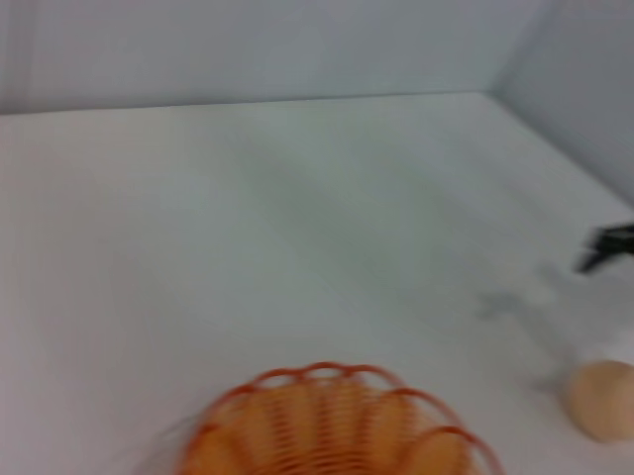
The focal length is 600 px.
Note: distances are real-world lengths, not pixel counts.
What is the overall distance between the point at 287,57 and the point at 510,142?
398mm

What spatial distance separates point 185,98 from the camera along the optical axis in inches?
20.91

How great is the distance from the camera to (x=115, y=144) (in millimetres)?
446

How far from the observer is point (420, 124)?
0.734 m

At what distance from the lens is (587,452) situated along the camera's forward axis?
44.3 centimetres

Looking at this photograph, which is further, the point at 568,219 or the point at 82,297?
the point at 568,219

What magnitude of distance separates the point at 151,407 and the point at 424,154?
0.457 metres

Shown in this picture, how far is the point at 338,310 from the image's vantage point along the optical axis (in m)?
0.427

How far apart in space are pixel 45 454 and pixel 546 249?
0.532 m

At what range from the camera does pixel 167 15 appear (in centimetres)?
45.5

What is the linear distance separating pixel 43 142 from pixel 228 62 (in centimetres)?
18.1

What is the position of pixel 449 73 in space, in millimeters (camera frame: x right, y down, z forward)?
(184, -221, 805)

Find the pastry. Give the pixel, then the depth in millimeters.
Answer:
(601,399), 461 millimeters

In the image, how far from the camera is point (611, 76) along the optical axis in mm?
877

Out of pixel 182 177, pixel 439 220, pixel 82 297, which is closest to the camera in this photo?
pixel 82 297

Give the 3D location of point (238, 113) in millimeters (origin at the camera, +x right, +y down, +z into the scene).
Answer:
(-66, -116, 553)

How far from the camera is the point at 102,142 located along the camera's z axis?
44.1 cm

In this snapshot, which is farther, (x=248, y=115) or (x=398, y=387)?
(x=248, y=115)
